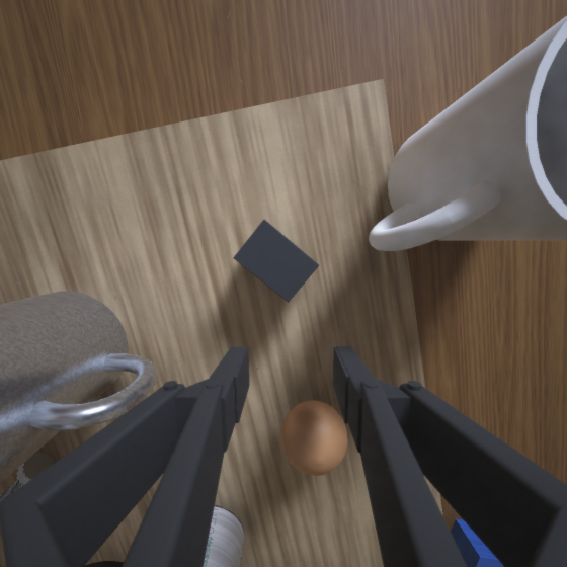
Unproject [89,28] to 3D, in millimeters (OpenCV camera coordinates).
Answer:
(-113, -148, 161)

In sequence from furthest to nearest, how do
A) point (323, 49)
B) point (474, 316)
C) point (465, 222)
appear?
point (474, 316) > point (323, 49) > point (465, 222)

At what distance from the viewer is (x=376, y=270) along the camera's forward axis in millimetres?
188

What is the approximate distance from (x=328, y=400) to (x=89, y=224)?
0.200 metres

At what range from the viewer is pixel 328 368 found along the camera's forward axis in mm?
197

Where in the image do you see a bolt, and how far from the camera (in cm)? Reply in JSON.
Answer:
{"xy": [29, 472], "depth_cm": 18.6}

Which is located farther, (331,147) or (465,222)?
(331,147)

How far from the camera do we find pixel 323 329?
193mm

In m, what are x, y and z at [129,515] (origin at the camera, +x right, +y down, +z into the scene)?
(-0.117, 0.177, 0.211)

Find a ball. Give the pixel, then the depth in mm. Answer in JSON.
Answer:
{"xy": [314, 437], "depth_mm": 162}

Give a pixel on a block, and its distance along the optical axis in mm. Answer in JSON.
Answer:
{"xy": [275, 260], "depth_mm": 149}

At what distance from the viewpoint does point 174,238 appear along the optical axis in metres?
0.181

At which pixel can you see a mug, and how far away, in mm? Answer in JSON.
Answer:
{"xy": [61, 369], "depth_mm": 133}

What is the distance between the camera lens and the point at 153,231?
0.589 feet

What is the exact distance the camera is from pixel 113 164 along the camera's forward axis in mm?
173

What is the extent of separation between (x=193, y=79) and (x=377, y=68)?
111mm

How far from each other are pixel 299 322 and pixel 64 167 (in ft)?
0.584

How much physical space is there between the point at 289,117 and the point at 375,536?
12.36 inches

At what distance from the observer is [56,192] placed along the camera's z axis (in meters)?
0.174

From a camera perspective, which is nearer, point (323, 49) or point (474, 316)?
point (323, 49)

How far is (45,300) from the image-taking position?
0.522ft
